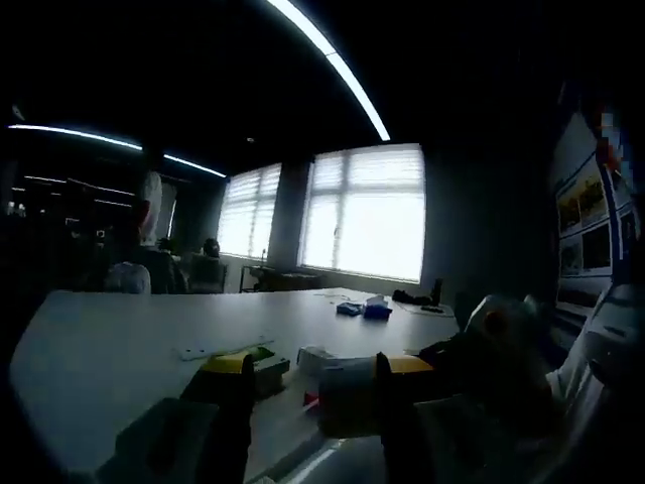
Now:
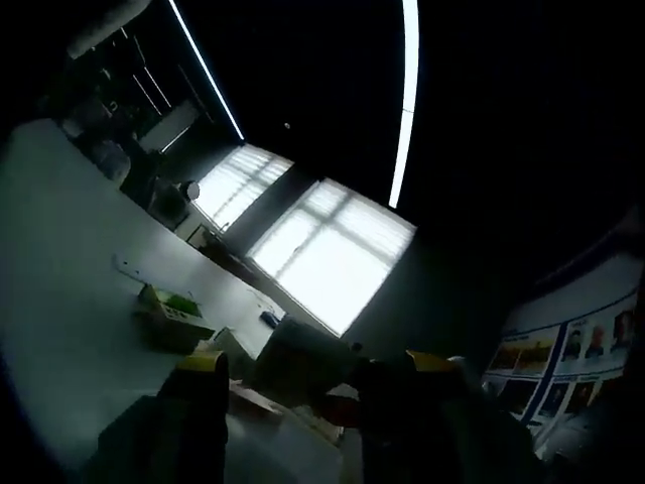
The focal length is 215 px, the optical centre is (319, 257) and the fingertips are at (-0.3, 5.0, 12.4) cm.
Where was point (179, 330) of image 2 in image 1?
[259, 377]
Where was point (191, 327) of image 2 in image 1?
[267, 369]
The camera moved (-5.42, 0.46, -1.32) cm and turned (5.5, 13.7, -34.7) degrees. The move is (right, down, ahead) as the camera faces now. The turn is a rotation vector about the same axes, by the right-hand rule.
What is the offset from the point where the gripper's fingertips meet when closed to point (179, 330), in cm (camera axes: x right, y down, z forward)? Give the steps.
Match in image 1: (259, 377)
Lens distortion: too large to triangulate
Depth ≈ 25.9 cm
Right of the camera ≈ -20.9 cm
Down from the camera ≈ 11.0 cm
From the fingertips = (right, down, depth) - fingertips = (-20.9, 11.0, 25.9) - (-0.3, 5.0, 12.4) = (-20.6, 6.0, 13.5) cm
Is that point where the fingertips would close? no
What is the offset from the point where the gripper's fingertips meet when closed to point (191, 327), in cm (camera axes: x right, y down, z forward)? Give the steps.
Match in image 1: (267, 369)
Lens distortion: too large to triangulate
Depth ≈ 27.9 cm
Right of the camera ≈ -19.8 cm
Down from the camera ≈ 10.9 cm
From the fingertips = (right, down, depth) - fingertips = (-19.8, 10.9, 27.9) - (-0.3, 5.0, 12.4) = (-19.5, 5.9, 15.5) cm
Is that point where the fingertips would close? no
